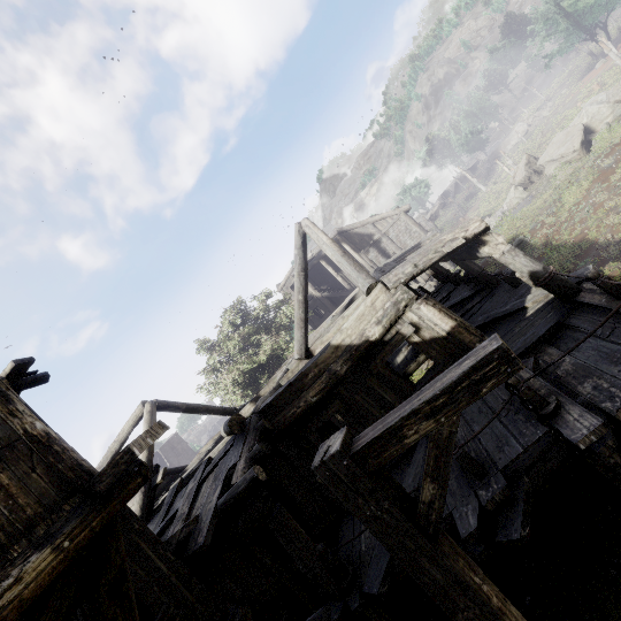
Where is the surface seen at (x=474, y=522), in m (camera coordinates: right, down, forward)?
(2.40, 3.12, 5.78)

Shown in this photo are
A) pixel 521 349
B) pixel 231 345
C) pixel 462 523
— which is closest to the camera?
pixel 462 523

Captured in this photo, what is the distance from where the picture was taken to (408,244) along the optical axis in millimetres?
31323

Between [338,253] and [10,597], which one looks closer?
[10,597]

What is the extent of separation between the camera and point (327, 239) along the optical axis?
10798 mm

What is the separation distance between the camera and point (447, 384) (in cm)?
235

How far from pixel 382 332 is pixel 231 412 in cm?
1174

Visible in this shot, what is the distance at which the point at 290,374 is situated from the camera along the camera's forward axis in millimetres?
11575

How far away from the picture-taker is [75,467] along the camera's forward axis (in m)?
3.13

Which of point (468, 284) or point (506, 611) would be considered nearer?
point (506, 611)

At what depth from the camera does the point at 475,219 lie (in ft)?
26.5

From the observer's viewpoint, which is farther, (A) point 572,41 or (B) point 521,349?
(A) point 572,41

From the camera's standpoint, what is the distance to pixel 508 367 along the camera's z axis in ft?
7.35

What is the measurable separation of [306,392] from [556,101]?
62924 millimetres

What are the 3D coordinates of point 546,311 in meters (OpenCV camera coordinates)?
(5.33, -0.01, 8.69)

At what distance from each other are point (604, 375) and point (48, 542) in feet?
23.9

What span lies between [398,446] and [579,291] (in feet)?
24.1

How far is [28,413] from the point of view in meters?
3.18

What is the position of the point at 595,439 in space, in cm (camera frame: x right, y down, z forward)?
(383, 173, 532)

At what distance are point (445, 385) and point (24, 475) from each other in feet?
10.6

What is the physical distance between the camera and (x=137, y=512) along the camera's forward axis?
10.5 meters

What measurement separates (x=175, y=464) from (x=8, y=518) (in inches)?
2229

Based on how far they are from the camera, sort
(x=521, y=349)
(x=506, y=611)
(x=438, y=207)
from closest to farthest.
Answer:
(x=506, y=611) → (x=521, y=349) → (x=438, y=207)
